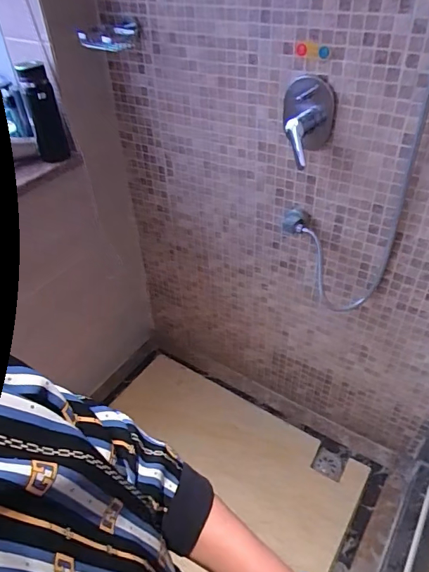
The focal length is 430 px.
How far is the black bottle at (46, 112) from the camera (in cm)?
100.2
